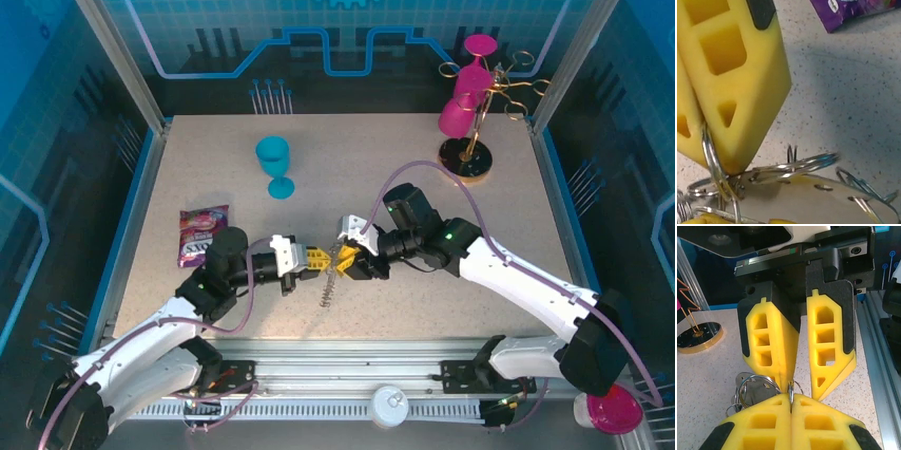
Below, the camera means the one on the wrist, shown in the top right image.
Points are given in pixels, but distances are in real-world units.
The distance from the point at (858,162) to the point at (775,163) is 80 mm.
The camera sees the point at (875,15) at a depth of 435 mm.
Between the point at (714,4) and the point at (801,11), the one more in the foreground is the point at (714,4).
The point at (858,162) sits 328 mm from the camera.
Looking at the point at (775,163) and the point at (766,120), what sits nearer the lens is the point at (766,120).
